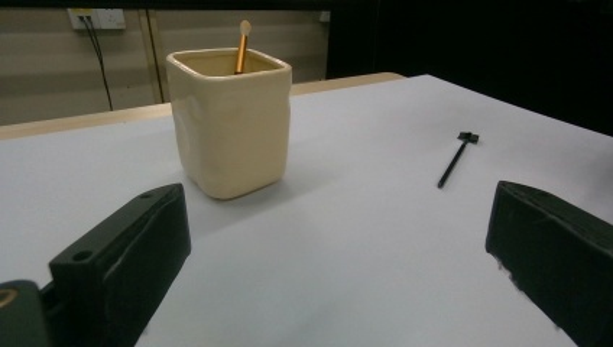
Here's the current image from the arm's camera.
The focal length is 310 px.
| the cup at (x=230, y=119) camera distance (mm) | 231 |
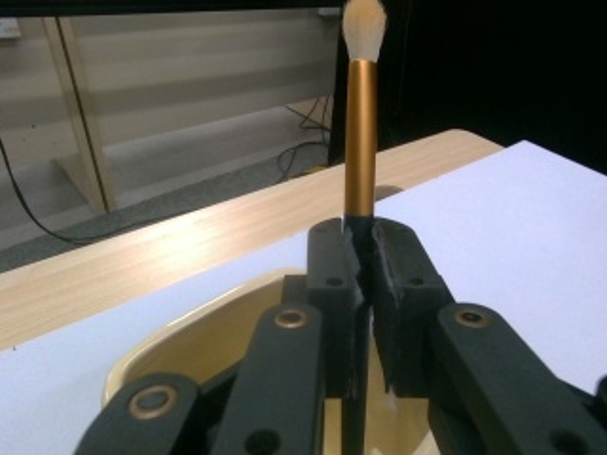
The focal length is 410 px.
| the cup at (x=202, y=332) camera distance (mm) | 139 |
